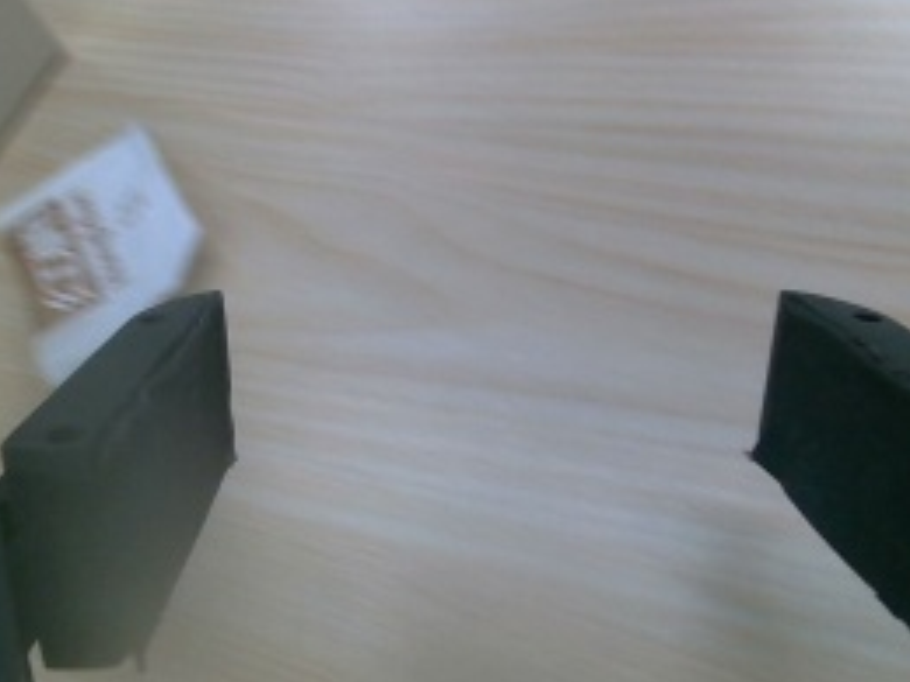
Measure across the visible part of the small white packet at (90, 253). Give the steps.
Real size ≈ 4.6 cm
Endpoints: (30, 294), (179, 196)
Size in the image = sqrt((179 - 30)^2 + (294 - 196)^2) = 178 px
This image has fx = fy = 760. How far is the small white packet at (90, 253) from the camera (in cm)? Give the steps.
Distance = focal length * real size / size in the image = 760 * 4.6 / 178 = 19.6 cm
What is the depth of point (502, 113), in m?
0.197
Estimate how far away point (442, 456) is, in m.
0.156
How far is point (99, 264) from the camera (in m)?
0.196
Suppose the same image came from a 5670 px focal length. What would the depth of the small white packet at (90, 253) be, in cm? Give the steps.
Distance = focal length * real size / size in the image = 5670 * 4.6 / 178 = 146.5 cm
